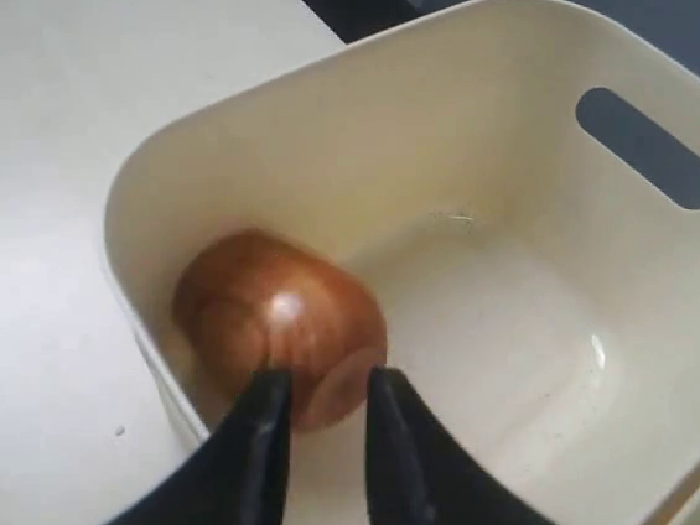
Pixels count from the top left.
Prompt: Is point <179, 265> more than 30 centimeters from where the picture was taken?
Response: no

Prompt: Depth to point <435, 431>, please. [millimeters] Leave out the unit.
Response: 93

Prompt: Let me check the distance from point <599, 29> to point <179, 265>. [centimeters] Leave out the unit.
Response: 21.9

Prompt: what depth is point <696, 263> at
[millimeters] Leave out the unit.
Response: 290

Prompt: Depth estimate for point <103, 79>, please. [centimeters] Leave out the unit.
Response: 40.8

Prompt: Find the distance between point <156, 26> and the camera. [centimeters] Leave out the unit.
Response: 44.5

